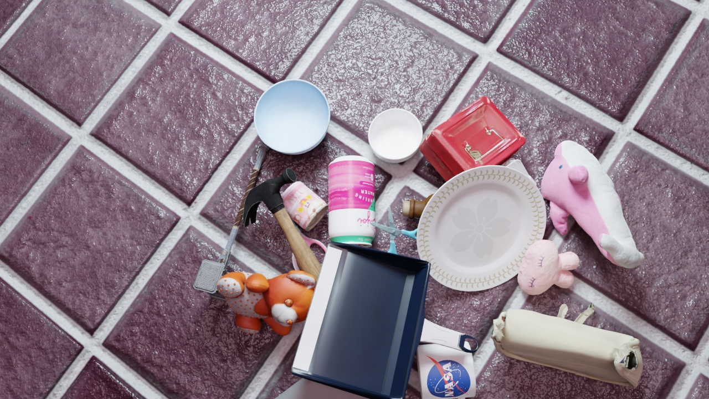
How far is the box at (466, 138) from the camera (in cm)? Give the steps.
Endpoints: (434, 169), (506, 117)
Physical size ≈ 16.4 cm
Apparent size = √((506 - 434)² + (169 - 117)²) = 89 px
Focal length ≈ 510 px
Distance = focal length · physical size / apparent size = 510 · 16.4 / 89 = 94.0 cm
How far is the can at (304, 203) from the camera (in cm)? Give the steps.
Endpoints: (284, 190), (320, 220)
Physical size ≈ 9.0 cm
Apparent size = √((320 - 284)² + (220 - 190)²) = 47 px
Distance = focal length · physical size / apparent size = 510 · 9.0 / 47 = 97.7 cm
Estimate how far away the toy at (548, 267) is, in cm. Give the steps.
Endpoints: (520, 266), (578, 266)
Physical size ≈ 10.6 cm
Apparent size = 578 - 520 = 58 px
Distance = focal length · physical size / apparent size = 510 · 10.6 / 58 = 93.2 cm
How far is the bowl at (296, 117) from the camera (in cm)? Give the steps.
Endpoints: (253, 117), (330, 117)
Physical size ≈ 15.3 cm
Apparent size = 330 - 253 = 77 px
Distance = focal length · physical size / apparent size = 510 · 15.3 / 77 = 101.3 cm
